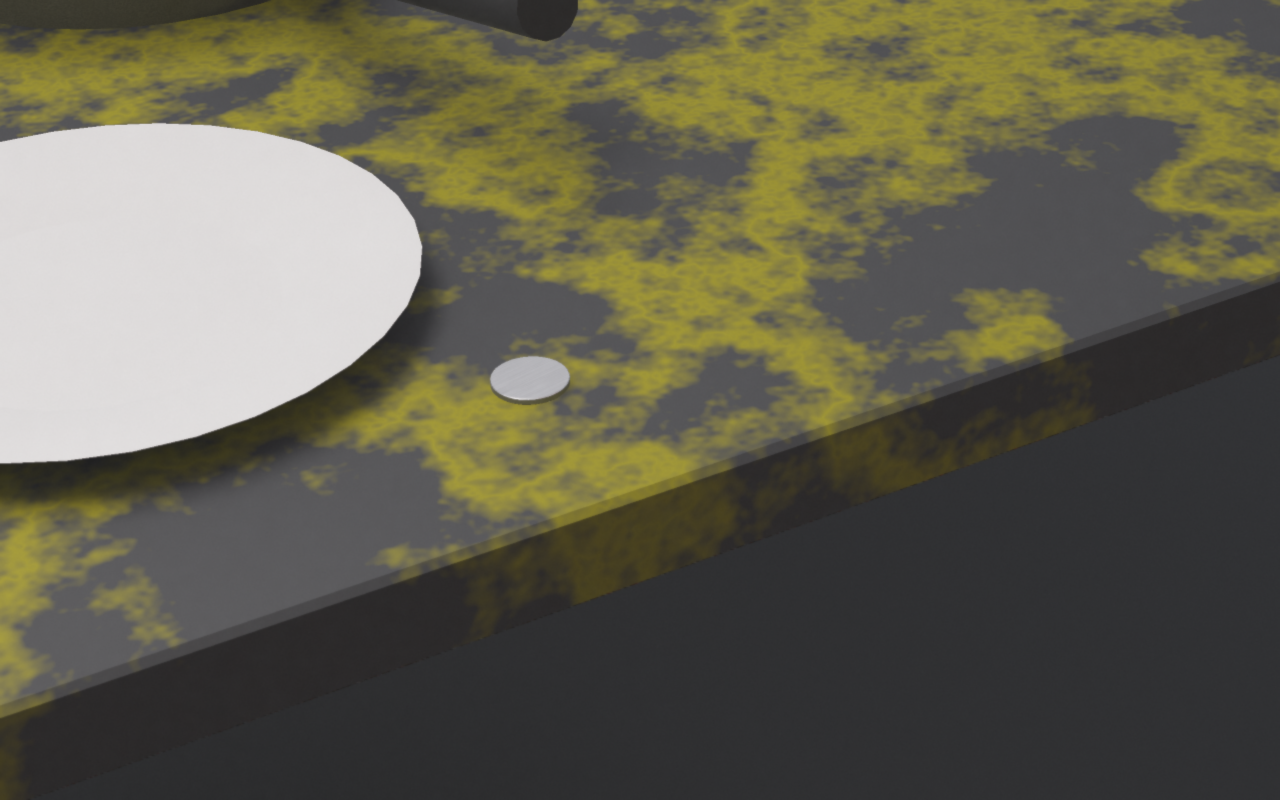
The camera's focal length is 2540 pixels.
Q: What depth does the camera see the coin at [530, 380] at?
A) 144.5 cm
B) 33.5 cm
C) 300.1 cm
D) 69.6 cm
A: D
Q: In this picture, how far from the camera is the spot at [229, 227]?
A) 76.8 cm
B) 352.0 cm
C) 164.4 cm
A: A
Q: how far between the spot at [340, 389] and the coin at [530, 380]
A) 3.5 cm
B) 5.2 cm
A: B
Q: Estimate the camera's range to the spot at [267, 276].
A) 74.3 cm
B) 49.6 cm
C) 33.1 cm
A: A
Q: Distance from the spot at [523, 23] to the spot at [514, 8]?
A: 0.5 cm.
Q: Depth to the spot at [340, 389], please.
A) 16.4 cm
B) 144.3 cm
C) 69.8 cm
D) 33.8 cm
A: C
